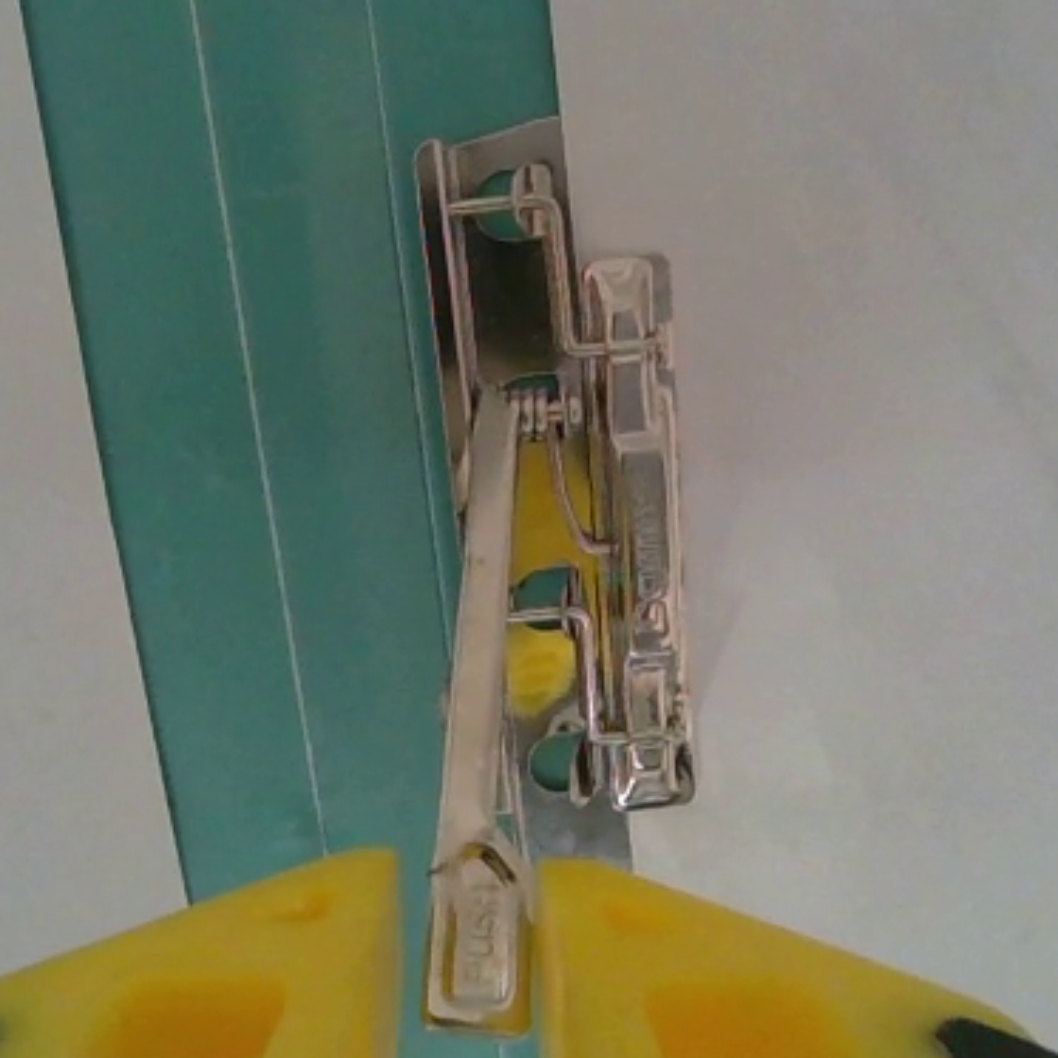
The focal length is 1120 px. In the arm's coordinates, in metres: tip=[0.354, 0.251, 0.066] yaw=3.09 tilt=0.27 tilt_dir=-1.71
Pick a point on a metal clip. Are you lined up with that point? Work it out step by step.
Metal clip: pixel (622, 531)
Where the gripper would land: (471, 911)
Offset right in the picture ~ 0.019 m
Offset up in the picture ~ 0.023 m
Picture right, in the arm's axes = (cos(yaw), sin(yaw)) = (cos(3.09), sin(3.09)) = (-0.999, 0.052)
Picture up, in the arm's axes = (-sin(yaw), cos(yaw)) = (-0.052, -0.999)
Move = offset right * picture right + offset up * picture up = 0.019 * (-0.999, 0.052) + 0.023 * (-0.052, -0.999) = (-0.020, -0.022) m
New position = tip + move = (0.354, 0.251) + (-0.020, -0.022) = (0.334, 0.229) m
Distance to move = sqrt((-0.020)**2 + (-0.022)**2) = 0.030 m
Lined up (within 0.02 m)? 0.030 >= 0.02, so no
